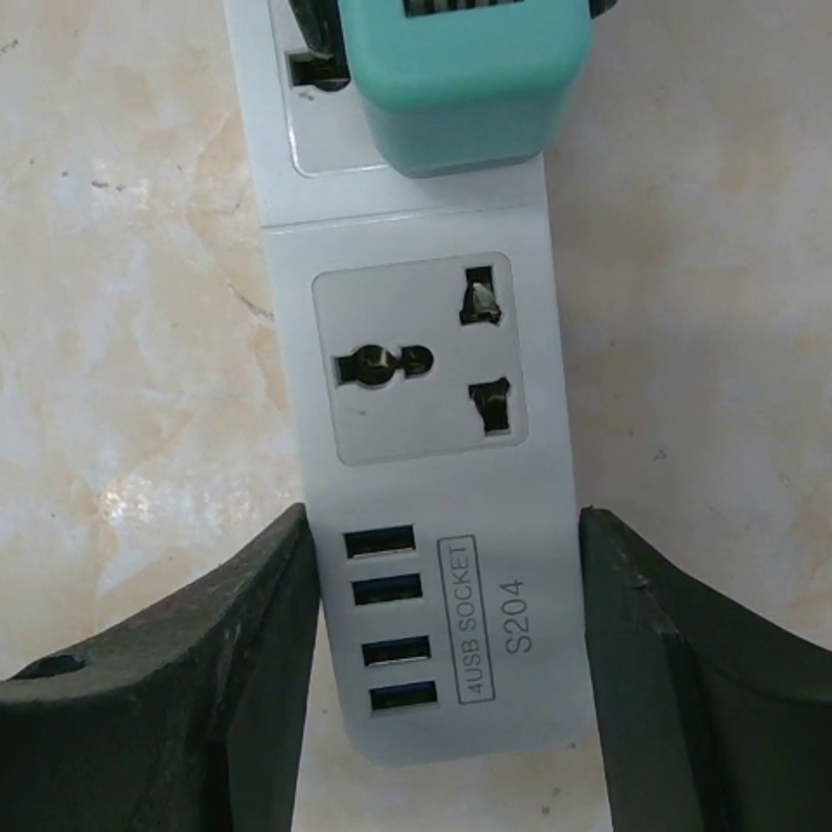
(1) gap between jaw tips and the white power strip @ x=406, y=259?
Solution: About 5.4 cm
